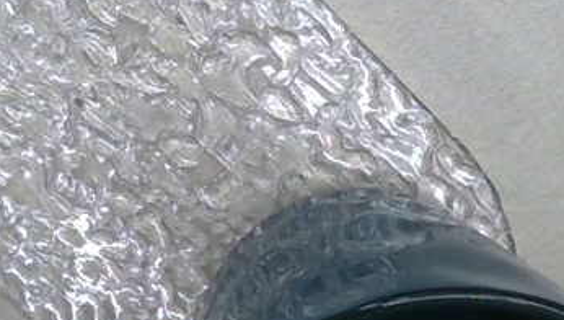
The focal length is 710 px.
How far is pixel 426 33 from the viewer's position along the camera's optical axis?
0.19m

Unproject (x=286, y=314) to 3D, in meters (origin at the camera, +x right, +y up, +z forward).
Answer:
(0.001, -0.028, 0.127)

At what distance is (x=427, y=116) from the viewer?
0.20 m

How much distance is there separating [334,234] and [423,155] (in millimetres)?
49

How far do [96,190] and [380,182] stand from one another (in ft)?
0.25

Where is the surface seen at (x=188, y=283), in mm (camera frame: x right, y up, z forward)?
(-27, -35, 197)

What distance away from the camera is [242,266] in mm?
175

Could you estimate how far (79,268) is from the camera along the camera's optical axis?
0.19m

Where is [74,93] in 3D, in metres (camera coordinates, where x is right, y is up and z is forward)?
(-0.055, 0.017, 0.184)

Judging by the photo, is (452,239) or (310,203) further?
(310,203)

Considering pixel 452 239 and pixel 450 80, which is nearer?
pixel 452 239

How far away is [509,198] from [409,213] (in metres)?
0.04

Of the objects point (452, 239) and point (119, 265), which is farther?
point (119, 265)

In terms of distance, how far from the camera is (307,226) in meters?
0.17

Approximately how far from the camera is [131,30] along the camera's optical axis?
0.600 ft

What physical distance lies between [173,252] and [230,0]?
6.9 centimetres

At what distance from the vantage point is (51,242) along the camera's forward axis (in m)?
0.19

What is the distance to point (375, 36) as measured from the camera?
0.625ft

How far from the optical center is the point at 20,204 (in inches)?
7.40

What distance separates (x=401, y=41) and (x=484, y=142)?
0.118 feet

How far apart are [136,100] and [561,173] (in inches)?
4.62
